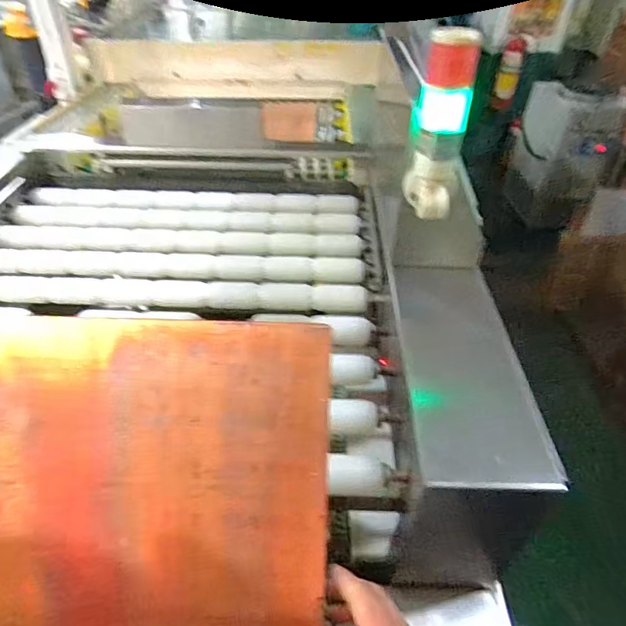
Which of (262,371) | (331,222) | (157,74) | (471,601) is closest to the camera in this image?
(262,371)

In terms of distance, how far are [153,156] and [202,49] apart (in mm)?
633

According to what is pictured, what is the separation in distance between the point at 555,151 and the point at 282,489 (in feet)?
8.248

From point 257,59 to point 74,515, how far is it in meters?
1.466

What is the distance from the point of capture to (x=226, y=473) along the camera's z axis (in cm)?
38.9

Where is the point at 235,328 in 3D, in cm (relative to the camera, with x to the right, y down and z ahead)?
(-6.4, 1.3, 37.8)

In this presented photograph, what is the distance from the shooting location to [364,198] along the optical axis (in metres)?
0.983

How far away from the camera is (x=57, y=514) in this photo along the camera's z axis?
39.4cm

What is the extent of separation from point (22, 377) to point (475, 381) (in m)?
0.483

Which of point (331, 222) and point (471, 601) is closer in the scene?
point (471, 601)

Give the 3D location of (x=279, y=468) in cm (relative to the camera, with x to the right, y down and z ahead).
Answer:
(-2.8, 13.0, 38.5)

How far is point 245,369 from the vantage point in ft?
1.246

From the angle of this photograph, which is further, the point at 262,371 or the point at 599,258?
the point at 599,258

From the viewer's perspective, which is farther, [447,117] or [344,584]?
[447,117]

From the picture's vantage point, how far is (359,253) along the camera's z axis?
886mm

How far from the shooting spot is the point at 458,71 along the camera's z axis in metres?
0.486

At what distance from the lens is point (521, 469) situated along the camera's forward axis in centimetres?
49.8

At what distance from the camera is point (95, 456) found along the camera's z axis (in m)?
0.385

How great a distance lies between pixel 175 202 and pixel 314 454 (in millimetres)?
769

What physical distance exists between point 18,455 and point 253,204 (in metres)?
0.702

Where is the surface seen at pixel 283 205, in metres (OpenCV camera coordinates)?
(-0.063, -0.226, 0.974)

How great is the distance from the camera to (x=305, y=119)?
1471mm

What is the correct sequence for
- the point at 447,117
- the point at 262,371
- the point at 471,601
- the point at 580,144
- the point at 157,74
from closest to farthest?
1. the point at 262,371
2. the point at 447,117
3. the point at 471,601
4. the point at 157,74
5. the point at 580,144
